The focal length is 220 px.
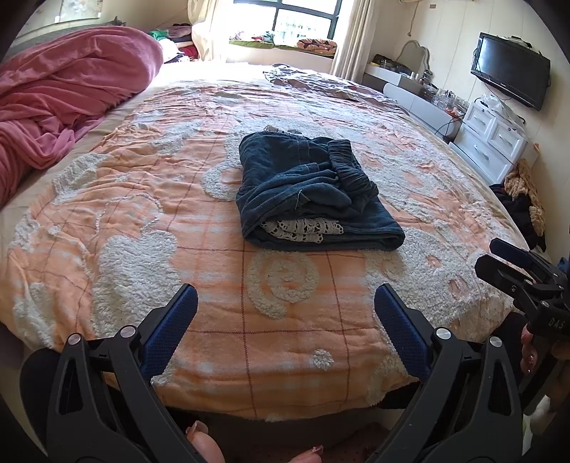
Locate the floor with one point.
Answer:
[347,442]

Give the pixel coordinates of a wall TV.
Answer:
[509, 78]

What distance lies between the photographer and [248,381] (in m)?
0.13

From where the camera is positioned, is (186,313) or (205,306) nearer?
(186,313)

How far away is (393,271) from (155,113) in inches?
24.42

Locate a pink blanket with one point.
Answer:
(61, 93)

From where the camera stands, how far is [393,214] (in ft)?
0.93

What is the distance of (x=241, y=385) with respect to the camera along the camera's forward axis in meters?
0.13

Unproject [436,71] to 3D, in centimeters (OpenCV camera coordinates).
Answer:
(164.7, -167.8, 147.7)

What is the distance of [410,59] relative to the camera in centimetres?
195.3

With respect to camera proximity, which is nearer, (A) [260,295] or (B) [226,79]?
(A) [260,295]

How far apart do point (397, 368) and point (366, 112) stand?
813 millimetres

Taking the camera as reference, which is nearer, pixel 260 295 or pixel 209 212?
pixel 260 295

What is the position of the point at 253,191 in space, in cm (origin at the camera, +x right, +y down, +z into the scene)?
(-2.9, -3.3, 20.2)

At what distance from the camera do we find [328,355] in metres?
0.15

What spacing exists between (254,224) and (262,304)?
68 mm

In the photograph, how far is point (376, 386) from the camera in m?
0.15

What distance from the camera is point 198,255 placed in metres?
0.19

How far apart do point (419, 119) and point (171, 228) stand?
2.07m

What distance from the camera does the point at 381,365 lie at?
151 mm
